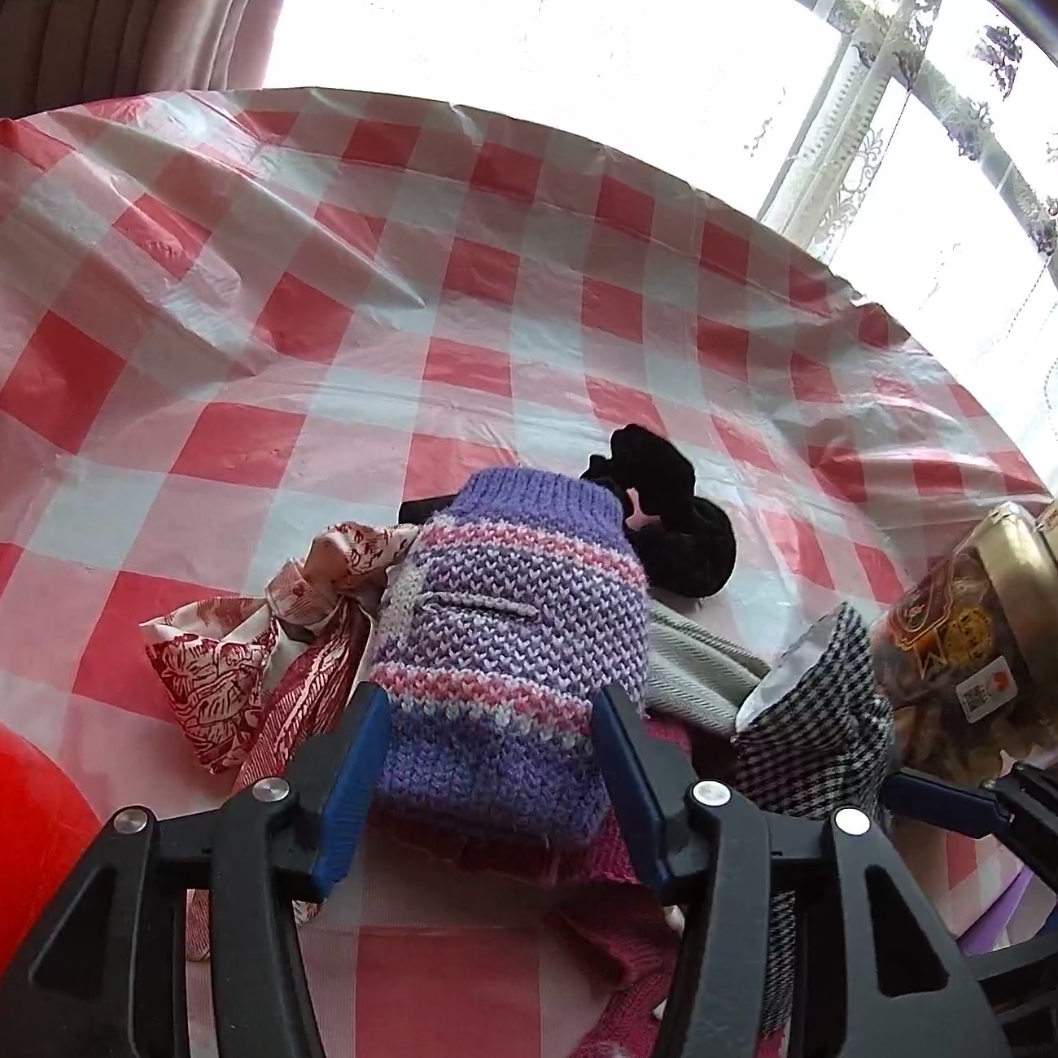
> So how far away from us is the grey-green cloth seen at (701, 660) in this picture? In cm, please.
approx. 17 cm
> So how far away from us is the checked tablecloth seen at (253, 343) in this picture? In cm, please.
approx. 25 cm
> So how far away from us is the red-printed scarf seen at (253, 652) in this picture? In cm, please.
approx. 14 cm
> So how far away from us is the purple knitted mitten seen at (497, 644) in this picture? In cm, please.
approx. 12 cm
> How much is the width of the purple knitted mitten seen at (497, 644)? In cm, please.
approx. 8 cm
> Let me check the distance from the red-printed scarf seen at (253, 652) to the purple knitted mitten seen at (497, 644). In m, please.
approx. 0.07 m
